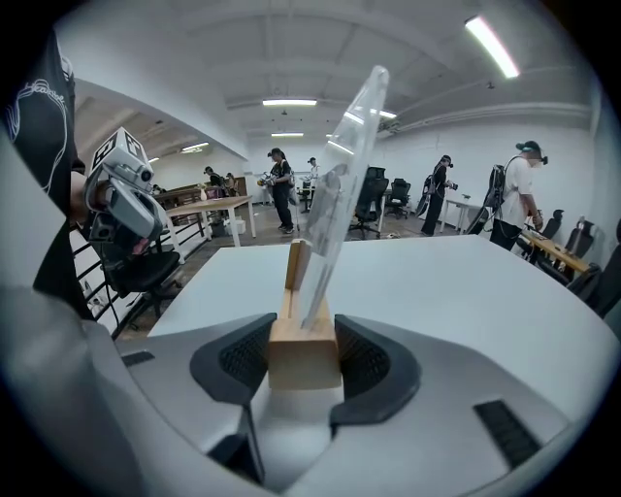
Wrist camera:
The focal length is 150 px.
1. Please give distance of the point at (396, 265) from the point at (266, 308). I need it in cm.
25.1
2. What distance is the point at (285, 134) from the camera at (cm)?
527.7
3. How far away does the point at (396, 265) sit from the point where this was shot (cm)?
26.7
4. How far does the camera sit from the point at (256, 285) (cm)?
22.5
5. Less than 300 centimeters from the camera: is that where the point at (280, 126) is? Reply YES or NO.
NO
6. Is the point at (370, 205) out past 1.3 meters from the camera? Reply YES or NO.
YES
